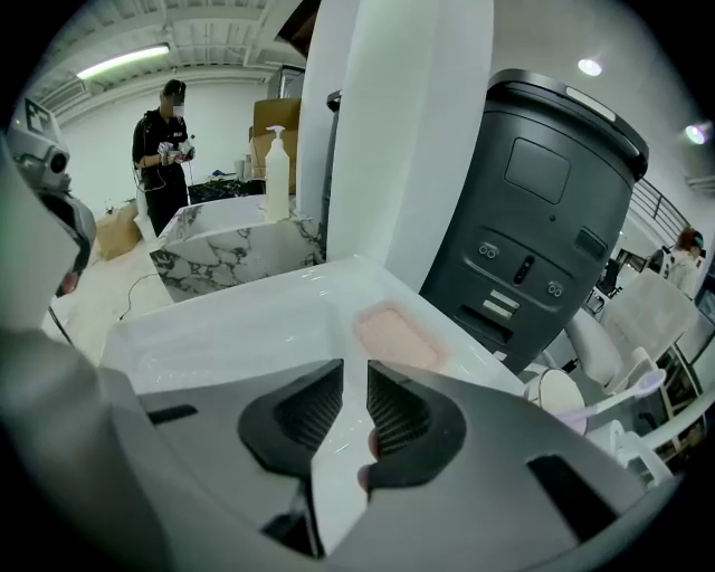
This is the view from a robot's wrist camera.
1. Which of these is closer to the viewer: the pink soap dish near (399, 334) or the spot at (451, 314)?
The pink soap dish near (399, 334).
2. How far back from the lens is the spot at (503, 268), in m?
I'd estimate 0.387 meters.
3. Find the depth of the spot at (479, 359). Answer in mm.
184 millimeters from the camera.
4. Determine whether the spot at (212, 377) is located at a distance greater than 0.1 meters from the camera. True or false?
True
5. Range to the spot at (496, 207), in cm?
It's roughly 34.6 centimeters from the lens.
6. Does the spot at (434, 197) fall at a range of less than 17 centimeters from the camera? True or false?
False
